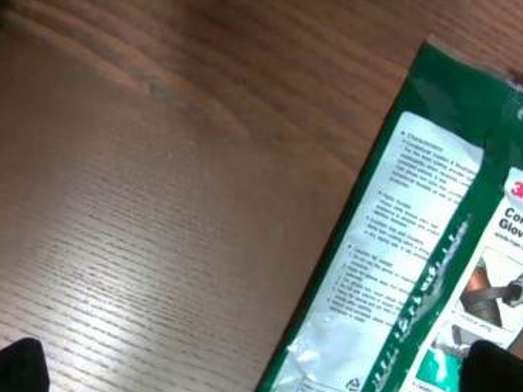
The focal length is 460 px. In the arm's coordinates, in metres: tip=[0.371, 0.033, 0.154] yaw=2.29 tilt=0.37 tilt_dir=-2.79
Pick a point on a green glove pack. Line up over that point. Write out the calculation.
Green glove pack: at (446, 287)
Going straight down, the gripper lands at: (207, 231)
Offset right in the image ≈ 0.132 m
Offset up in the image ≈ -0.029 m
Image right, in the arm's axes = (cos(yaw), sin(yaw)) = (cos(2.29), sin(2.29)) = (-0.659, 0.752)
Image up, in the arm's axes = (-sin(yaw), cos(yaw)) = (-0.752, -0.659)
Move = offset right · image right + offset up · image up = 0.132 · (-0.659, 0.752) + (-0.029) · (-0.752, -0.659) = (-0.065, 0.118) m
Target = tip + move = (0.371, 0.033) + (-0.065, 0.118) = (0.306, 0.151) m
Length of the move = √((-0.065)² + 0.118²) = 0.135 m
Already lined up (within 0.02 m)? 0.135 ≥ 0.02, so no
